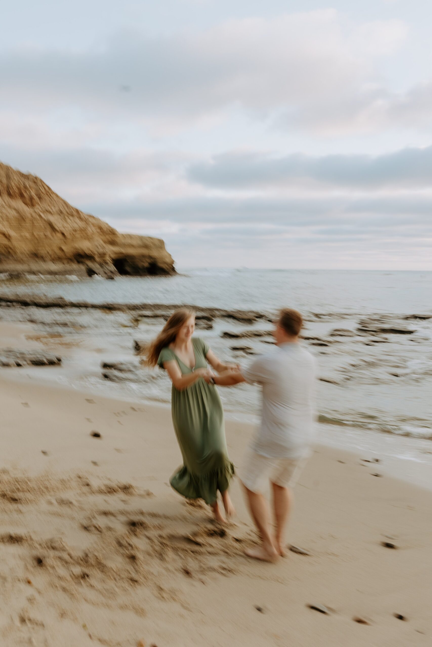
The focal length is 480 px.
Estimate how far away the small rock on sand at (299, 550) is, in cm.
346.3
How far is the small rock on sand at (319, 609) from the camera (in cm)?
281.2
